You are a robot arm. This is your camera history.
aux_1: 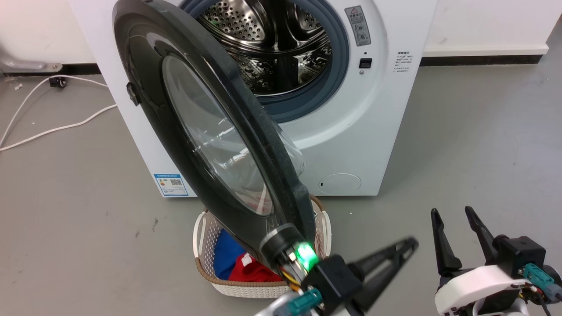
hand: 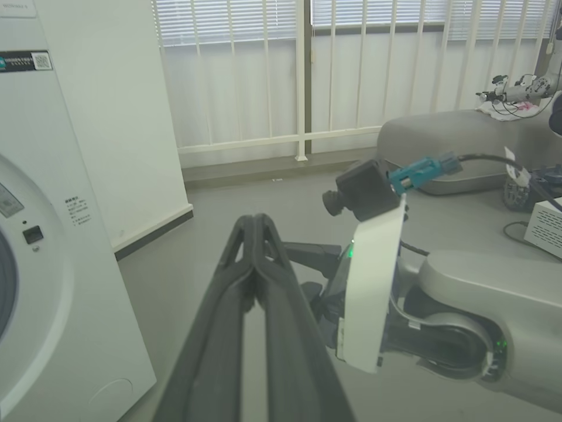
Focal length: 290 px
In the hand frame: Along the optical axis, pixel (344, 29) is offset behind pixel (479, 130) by 0.39 m.
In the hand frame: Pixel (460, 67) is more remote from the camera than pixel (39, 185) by 1.48 m.
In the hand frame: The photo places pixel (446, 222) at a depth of 1.30 m.
